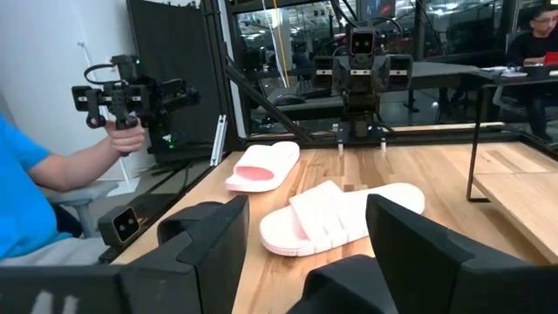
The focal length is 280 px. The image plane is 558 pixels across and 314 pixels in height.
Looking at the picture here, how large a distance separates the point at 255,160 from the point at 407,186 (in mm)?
280

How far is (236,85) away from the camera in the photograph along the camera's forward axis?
0.771 meters

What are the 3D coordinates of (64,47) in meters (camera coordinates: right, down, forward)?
(-1.912, -0.956, 2.417)

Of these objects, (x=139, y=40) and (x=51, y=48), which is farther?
(x=139, y=40)

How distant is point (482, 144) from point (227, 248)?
0.730 meters

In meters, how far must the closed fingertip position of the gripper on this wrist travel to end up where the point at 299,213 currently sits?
0.260

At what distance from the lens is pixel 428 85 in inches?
39.17

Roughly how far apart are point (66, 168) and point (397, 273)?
0.798 m

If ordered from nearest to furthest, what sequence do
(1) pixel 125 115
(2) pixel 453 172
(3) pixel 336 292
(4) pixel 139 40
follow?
(3) pixel 336 292
(2) pixel 453 172
(1) pixel 125 115
(4) pixel 139 40

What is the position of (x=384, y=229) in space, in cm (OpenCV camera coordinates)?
(3.2, 2.3, 9.0)

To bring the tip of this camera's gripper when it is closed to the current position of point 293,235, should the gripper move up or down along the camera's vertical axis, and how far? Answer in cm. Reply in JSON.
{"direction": "down", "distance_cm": 8.2}

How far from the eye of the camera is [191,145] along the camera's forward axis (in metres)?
0.860

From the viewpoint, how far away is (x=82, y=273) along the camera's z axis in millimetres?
35

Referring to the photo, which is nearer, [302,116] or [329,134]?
[329,134]

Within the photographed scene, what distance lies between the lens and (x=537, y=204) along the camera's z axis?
330 millimetres

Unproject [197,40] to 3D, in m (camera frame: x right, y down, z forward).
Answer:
(-1.088, -1.462, 3.502)

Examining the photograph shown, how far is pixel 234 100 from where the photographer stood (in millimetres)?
817

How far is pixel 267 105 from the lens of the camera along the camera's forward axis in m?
0.778

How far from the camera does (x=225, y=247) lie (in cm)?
7.4

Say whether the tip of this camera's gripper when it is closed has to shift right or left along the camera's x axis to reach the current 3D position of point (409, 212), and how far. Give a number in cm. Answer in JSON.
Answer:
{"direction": "right", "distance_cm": 2.8}

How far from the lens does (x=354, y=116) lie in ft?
2.357

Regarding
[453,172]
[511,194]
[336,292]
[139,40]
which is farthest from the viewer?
[139,40]

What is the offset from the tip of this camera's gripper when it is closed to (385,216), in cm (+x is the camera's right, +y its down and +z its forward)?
(2.1, 0.0, -2.1)

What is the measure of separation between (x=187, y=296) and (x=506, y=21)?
13.466ft

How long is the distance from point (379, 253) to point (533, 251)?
0.350 meters

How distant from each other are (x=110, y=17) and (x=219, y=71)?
2737mm
